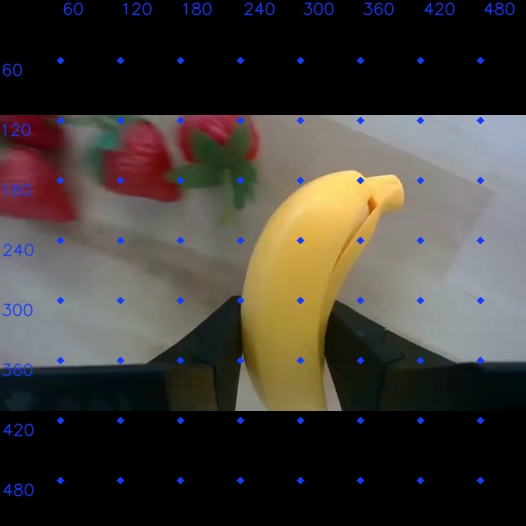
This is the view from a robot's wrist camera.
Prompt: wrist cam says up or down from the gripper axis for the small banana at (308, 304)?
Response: Up

